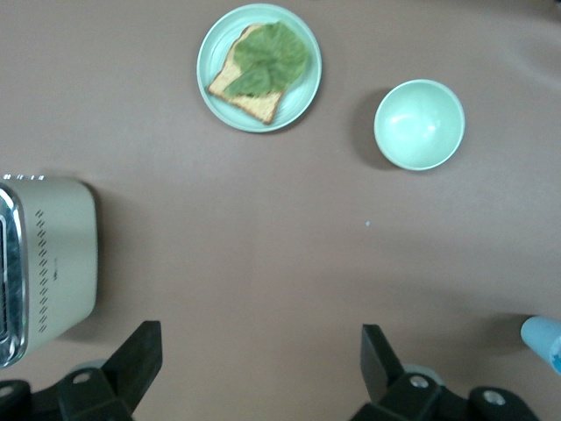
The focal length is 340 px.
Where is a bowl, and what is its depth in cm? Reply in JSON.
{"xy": [419, 124], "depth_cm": 55.1}
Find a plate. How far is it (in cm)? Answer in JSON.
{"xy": [299, 91], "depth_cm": 55.7}
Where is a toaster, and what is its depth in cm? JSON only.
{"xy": [45, 253], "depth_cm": 46.1}
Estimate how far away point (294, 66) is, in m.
0.54
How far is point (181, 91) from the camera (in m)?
0.57
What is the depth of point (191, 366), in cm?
61.2
